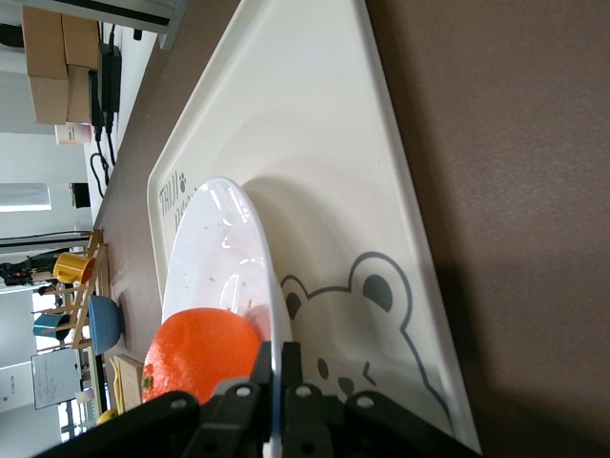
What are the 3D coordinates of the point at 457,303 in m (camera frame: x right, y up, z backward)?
(0.051, -0.025, -0.126)

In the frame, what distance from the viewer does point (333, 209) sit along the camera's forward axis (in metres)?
0.172

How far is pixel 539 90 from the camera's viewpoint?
0.099 meters

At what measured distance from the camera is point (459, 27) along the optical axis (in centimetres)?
11.7

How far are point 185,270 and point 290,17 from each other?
188 millimetres

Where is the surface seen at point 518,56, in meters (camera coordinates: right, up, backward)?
(0.059, 0.049, -0.103)

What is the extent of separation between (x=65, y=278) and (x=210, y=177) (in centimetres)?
79.6

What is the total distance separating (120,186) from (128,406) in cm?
44.2

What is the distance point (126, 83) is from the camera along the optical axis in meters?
0.587

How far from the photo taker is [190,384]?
6.74 inches

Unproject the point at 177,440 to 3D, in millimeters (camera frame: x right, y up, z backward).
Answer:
(-37, -60, -104)

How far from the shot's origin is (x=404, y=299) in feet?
0.462

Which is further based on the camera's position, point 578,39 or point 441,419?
point 441,419

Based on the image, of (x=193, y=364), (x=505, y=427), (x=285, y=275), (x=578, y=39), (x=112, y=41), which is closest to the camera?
(x=578, y=39)

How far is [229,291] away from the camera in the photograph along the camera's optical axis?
9.92 inches

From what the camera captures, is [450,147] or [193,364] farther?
[193,364]

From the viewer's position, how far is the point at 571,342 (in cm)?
9.8

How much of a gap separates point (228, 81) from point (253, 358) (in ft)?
0.597

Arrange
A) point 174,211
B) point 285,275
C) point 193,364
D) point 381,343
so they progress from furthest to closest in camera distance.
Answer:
1. point 174,211
2. point 285,275
3. point 193,364
4. point 381,343

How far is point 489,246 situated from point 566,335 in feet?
0.102

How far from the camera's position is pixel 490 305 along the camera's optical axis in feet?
0.381

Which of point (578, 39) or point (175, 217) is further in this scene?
point (175, 217)

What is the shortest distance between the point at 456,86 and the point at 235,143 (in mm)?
165
